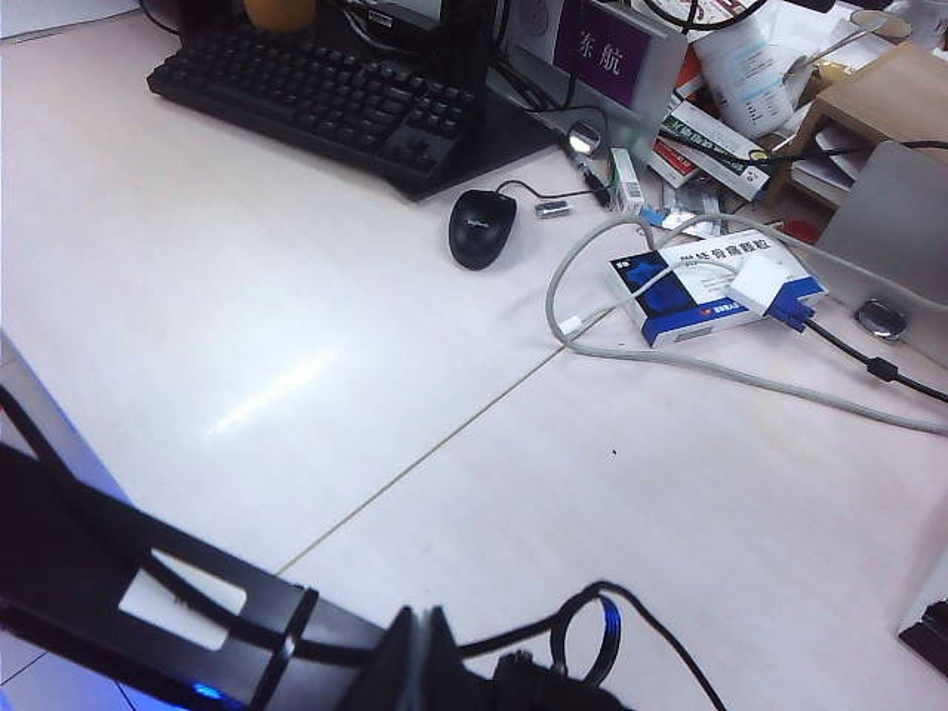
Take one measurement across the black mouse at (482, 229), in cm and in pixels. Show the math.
Actual size: about 5.6 cm
Edge pixels: (451, 219), (505, 238)
Size in the image = sqrt((505 - 451)^2 + (238 - 219)^2) = 57 px
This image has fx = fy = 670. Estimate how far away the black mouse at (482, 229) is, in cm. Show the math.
Distance = focal length * actual size / size in the image = 670 * 5.6 / 57 = 65.8 cm
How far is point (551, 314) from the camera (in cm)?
60.3
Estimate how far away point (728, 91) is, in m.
0.74
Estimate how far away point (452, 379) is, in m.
0.57
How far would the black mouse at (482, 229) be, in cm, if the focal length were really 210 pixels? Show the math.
Distance = focal length * actual size / size in the image = 210 * 5.6 / 57 = 20.6 cm
